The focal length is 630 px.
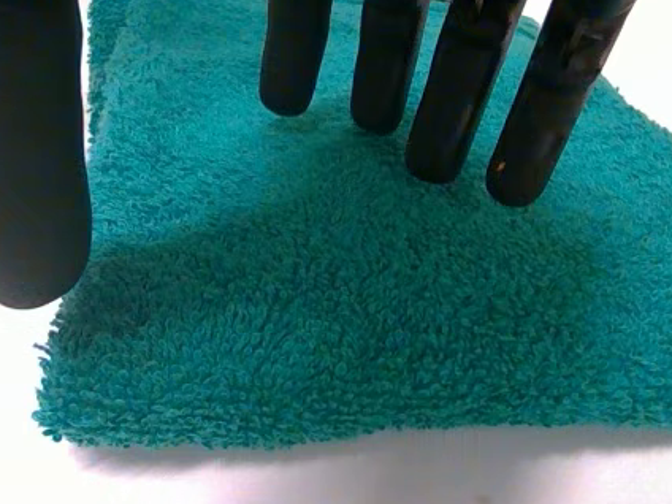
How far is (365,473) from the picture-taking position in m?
0.124

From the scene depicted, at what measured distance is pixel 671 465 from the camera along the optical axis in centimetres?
13.8

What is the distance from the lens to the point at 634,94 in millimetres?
317

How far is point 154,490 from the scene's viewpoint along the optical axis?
0.374 feet

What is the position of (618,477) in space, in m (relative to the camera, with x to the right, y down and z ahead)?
(0.059, 0.047, 0.133)

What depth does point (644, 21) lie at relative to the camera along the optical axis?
43.1 cm

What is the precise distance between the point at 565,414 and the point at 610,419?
0.44 inches

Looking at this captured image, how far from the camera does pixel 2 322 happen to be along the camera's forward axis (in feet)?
0.445

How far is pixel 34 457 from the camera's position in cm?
11.5

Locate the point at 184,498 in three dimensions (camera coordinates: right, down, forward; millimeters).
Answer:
(-28, 46, 114)

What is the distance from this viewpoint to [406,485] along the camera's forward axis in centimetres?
12.4

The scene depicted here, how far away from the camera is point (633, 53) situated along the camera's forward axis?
1.220 ft

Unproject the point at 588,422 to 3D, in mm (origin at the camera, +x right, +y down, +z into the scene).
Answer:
(55, 37, 140)
